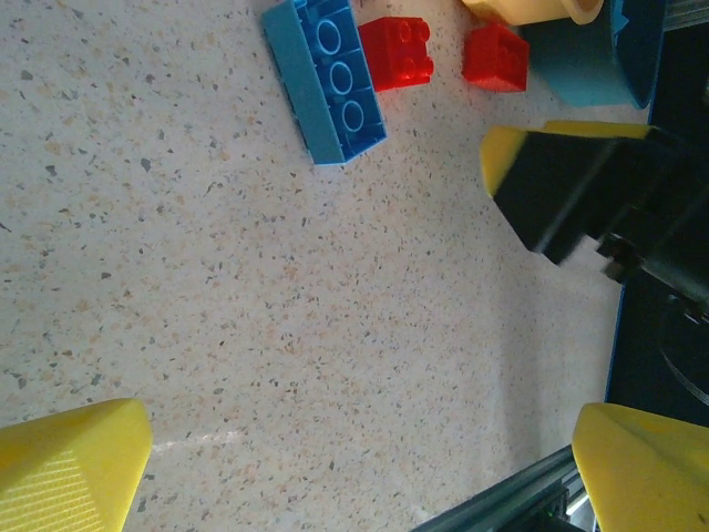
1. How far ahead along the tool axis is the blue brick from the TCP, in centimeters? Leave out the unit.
12.1
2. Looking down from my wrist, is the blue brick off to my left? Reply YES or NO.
YES
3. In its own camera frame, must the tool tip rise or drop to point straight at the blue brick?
up
